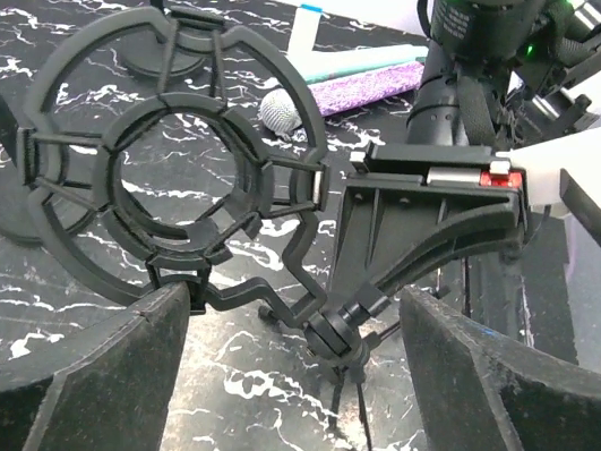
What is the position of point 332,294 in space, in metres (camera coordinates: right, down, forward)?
(0.019, 0.042, 0.271)

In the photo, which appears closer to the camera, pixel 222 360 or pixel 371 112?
pixel 222 360

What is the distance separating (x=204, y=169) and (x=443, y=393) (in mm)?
446

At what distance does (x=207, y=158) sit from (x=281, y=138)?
9.5 centimetres

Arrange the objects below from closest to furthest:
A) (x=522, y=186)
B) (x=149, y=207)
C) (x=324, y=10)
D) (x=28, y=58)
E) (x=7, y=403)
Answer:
(x=7, y=403) → (x=522, y=186) → (x=149, y=207) → (x=28, y=58) → (x=324, y=10)

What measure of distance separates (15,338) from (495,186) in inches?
16.16

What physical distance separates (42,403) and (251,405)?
0.355 m

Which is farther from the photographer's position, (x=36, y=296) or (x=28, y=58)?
(x=28, y=58)

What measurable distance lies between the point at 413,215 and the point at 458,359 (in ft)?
0.568

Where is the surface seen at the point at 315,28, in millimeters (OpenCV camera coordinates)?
(20, -269, 615)

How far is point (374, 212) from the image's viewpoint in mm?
266

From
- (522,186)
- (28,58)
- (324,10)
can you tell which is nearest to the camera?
(522,186)

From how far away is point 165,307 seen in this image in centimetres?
12.3

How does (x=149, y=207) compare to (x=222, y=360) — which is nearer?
(x=222, y=360)

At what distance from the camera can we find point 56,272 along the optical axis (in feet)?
1.399

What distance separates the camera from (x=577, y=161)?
0.732ft

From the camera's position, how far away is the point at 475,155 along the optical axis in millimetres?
240

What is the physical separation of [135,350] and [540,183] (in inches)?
8.72

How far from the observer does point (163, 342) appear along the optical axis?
12.2cm

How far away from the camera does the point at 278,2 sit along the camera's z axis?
692mm

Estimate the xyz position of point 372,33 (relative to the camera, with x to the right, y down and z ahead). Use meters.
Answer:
(0.111, -0.294, 0.689)

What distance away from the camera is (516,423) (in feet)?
0.231

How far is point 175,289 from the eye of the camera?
0.137 meters
